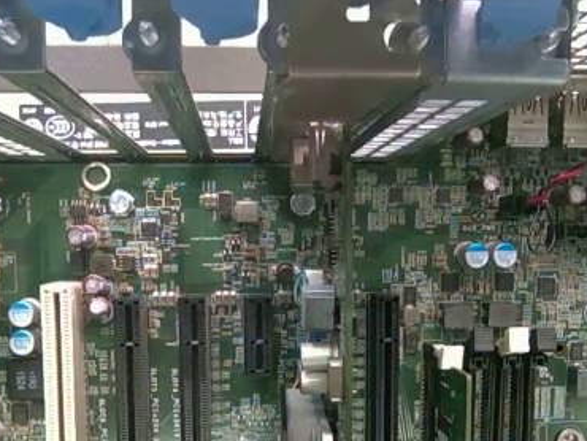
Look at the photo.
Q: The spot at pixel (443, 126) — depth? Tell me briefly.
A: 14.3 cm, roughly.
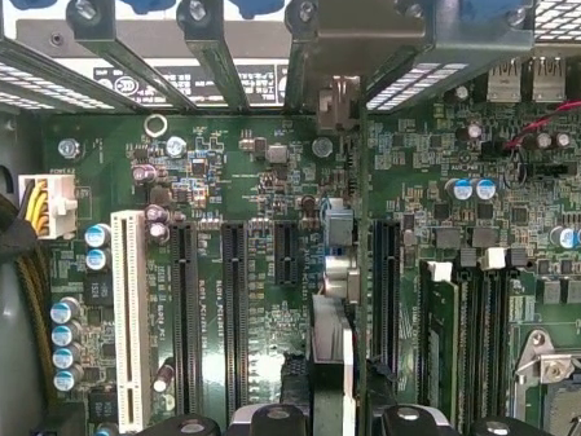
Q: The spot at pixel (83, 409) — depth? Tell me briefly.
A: 20.6 cm, roughly.
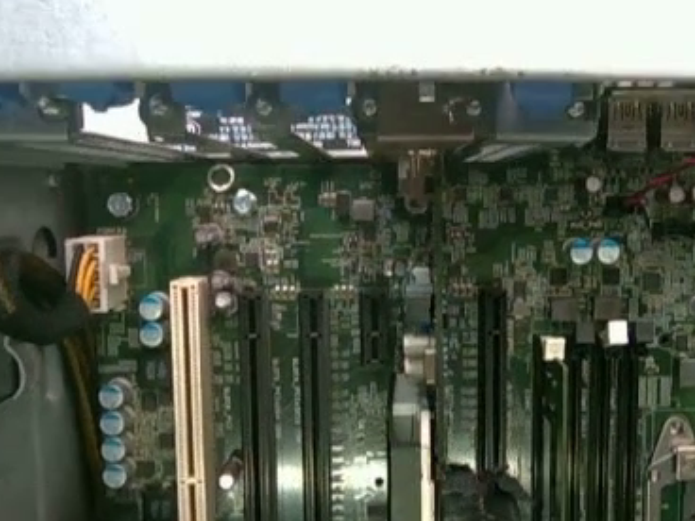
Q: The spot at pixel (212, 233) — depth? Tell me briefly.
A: 25.7 cm, roughly.
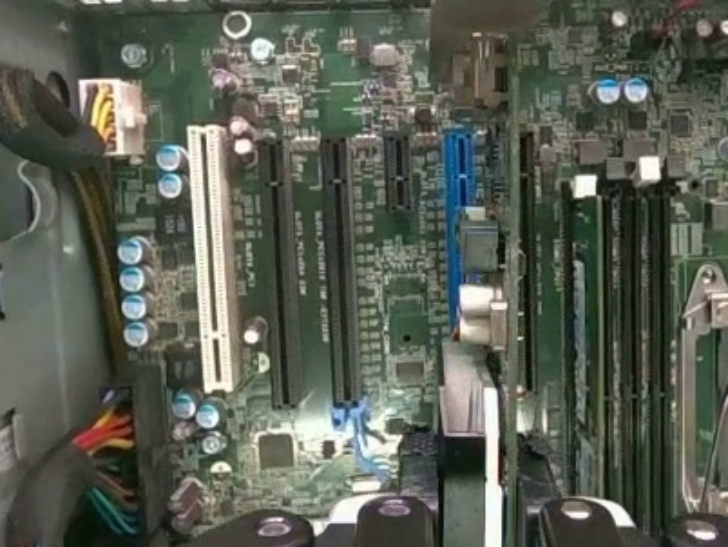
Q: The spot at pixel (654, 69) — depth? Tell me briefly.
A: 23.2 cm, roughly.
